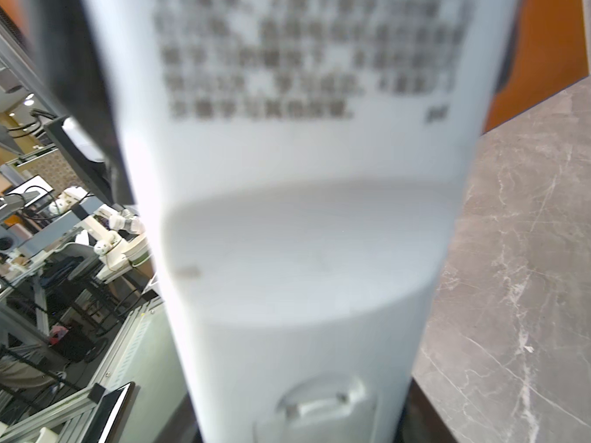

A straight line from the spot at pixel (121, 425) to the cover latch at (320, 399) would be 64cm long.
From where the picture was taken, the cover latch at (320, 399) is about 6cm away.
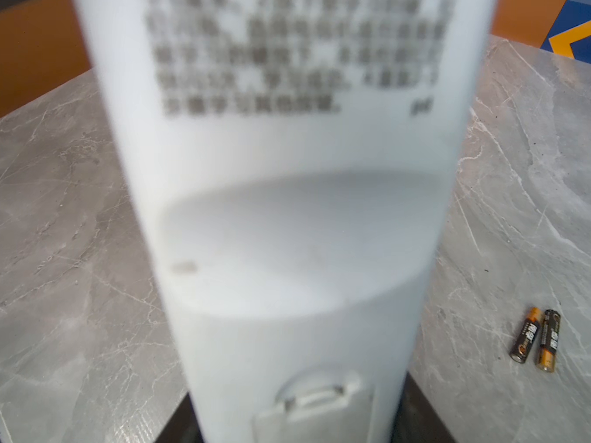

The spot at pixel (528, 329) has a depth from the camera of 22cm.
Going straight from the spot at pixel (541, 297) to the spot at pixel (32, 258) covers 48cm.
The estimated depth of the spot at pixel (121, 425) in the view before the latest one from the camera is 54cm.
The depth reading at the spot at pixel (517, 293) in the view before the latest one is 33cm.
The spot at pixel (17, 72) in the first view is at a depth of 60cm.
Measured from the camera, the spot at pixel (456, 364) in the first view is 31cm away.
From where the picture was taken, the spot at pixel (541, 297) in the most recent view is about 24cm away.
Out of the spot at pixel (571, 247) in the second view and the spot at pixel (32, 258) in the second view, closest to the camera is the spot at pixel (571, 247) in the second view.
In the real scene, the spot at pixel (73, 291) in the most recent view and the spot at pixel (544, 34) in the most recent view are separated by 68cm, point to point.
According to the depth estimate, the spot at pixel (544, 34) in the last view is 41cm from the camera.
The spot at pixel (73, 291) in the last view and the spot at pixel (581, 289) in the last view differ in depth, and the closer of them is the spot at pixel (581, 289) in the last view.
